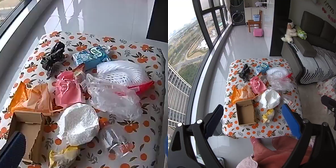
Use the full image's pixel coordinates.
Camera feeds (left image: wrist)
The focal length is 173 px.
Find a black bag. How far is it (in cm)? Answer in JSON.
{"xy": [53, 58], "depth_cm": 59.2}
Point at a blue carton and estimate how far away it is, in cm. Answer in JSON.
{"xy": [91, 57], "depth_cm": 59.6}
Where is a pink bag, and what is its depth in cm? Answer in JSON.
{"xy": [67, 89], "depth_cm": 53.6}
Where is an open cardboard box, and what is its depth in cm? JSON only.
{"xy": [29, 132], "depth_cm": 49.2}
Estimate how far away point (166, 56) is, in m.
1.46
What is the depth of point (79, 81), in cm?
54.6
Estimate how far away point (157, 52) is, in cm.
66.0
